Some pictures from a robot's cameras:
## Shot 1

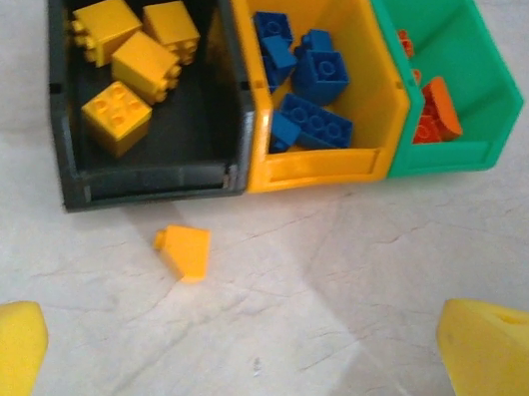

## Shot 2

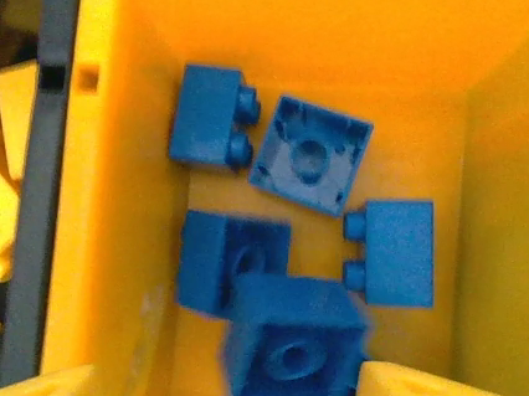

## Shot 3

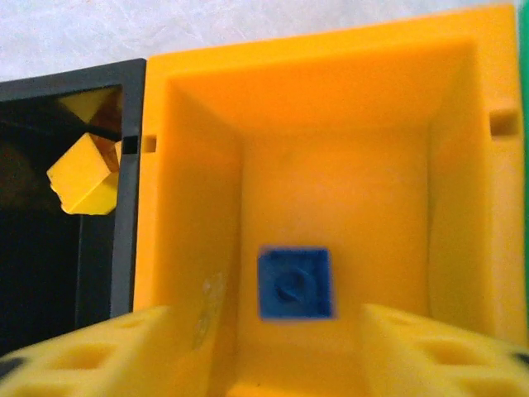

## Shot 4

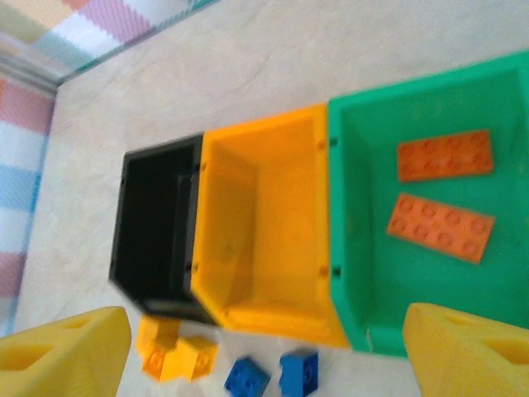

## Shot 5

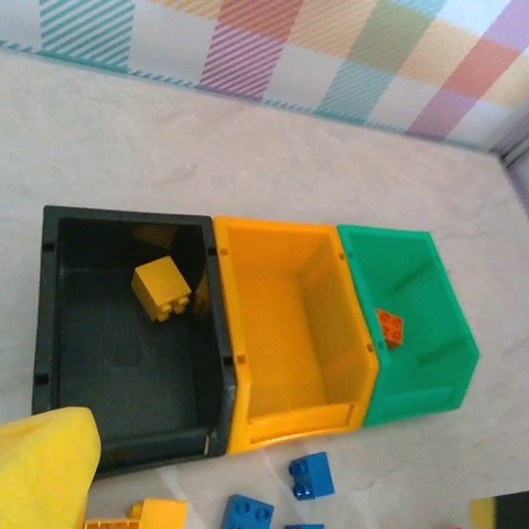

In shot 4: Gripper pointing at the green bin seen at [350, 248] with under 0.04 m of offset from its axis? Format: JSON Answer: {"estimate": false}
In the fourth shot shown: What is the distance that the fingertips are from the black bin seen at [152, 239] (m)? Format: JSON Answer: {"estimate_m": 0.312}
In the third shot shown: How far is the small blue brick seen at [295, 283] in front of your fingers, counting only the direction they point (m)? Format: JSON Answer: {"estimate_m": 0.052}
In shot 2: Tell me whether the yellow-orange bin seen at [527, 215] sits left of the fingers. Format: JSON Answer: {"estimate": false}
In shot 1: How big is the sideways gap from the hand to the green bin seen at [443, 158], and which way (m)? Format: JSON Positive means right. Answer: {"right_m": 0.174}
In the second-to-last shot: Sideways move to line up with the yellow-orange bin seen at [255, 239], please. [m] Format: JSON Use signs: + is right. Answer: {"right_m": -0.008}
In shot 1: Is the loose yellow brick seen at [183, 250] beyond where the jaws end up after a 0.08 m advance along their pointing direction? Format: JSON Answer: {"estimate": true}
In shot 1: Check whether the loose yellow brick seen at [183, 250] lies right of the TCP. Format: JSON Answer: {"estimate": false}
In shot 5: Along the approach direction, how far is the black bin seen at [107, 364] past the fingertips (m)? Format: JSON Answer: {"estimate_m": 0.202}
